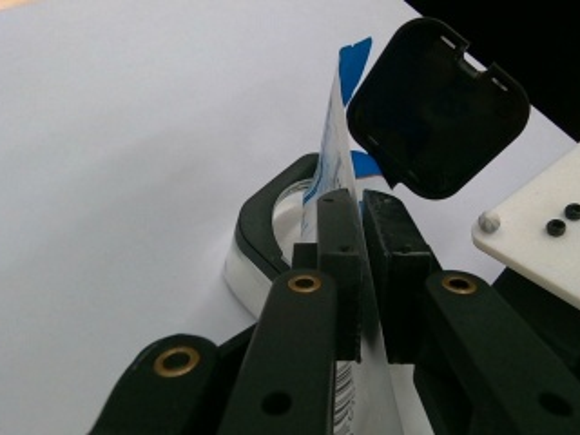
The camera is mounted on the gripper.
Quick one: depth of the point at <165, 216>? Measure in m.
0.266 meters
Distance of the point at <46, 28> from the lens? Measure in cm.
31.4 centimeters
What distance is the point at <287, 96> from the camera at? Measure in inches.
13.6 inches
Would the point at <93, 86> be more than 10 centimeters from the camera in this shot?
yes
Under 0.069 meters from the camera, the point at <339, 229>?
no
